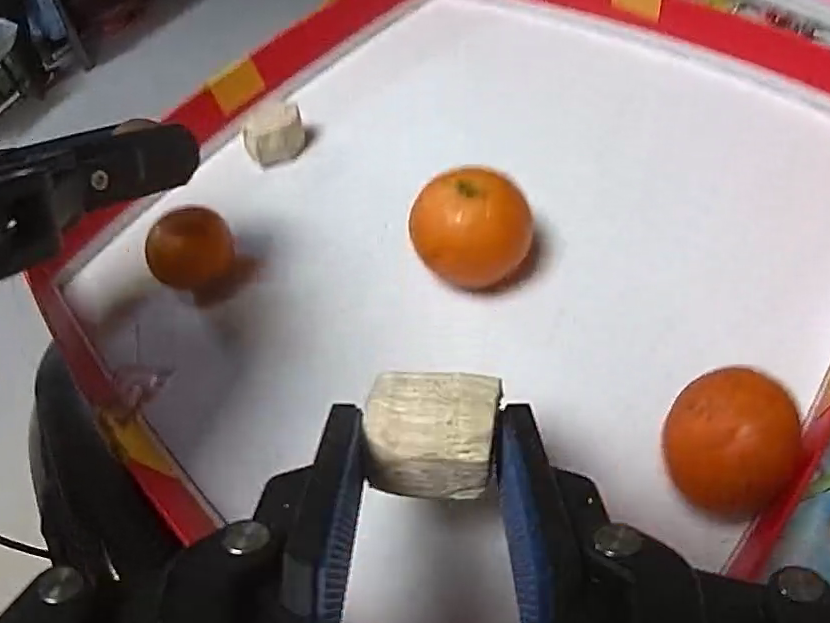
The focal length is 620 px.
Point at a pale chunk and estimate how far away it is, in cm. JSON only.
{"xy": [272, 134], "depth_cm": 23.7}
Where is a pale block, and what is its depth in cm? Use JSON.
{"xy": [433, 433], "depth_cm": 11.1}
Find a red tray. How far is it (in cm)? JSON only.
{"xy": [762, 52], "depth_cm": 21.5}
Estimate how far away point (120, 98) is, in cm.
244.6
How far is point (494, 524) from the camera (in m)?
0.138
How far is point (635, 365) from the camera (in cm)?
15.7
